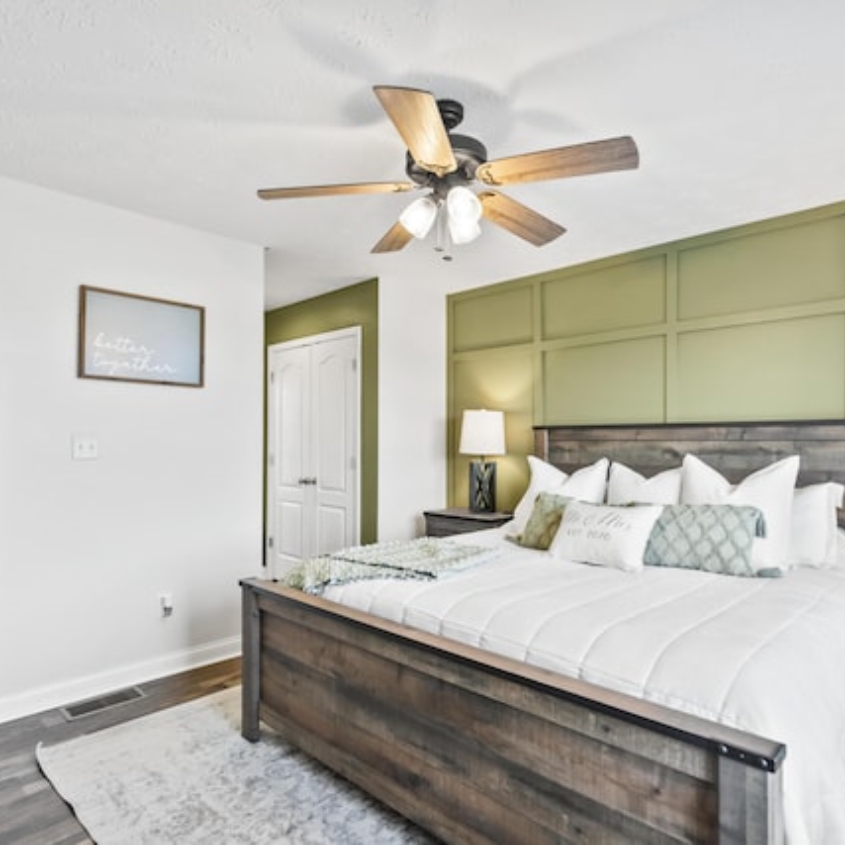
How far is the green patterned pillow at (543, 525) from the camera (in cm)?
307.8
